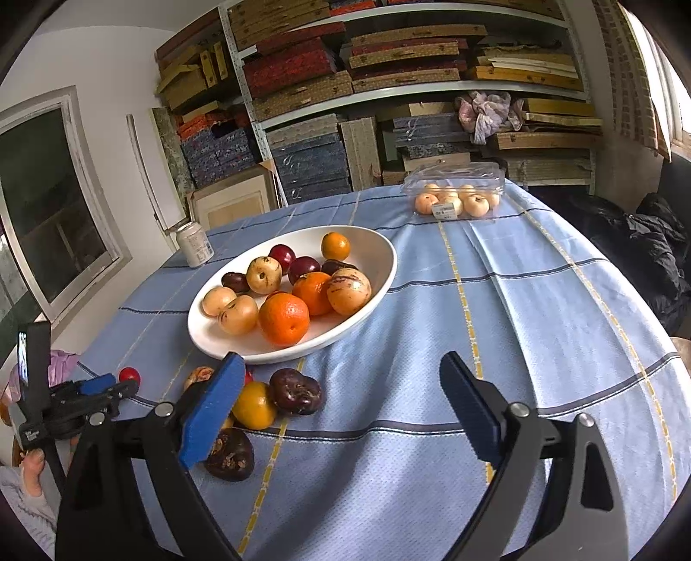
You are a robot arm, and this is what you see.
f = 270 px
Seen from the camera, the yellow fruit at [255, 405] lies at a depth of 6.8 inches.
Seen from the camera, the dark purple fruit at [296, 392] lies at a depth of 6.9 inches.
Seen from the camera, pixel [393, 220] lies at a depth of 17.5 inches.
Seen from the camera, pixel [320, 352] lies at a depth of 9.4 inches.
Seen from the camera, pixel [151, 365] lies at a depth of 10.8 inches.
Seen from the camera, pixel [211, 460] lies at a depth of 5.7 inches.
